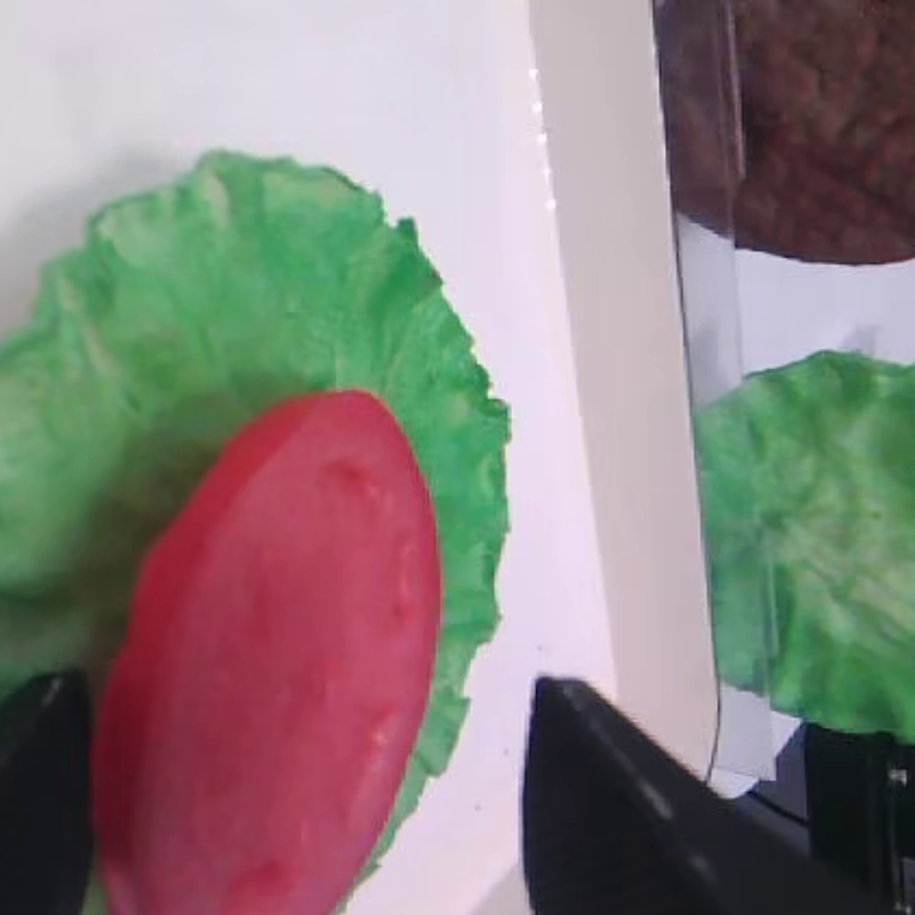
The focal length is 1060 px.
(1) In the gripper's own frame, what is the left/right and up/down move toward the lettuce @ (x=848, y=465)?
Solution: 14.6 cm to the right, 3.2 cm down
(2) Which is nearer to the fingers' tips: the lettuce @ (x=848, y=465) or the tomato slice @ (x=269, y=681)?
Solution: The tomato slice
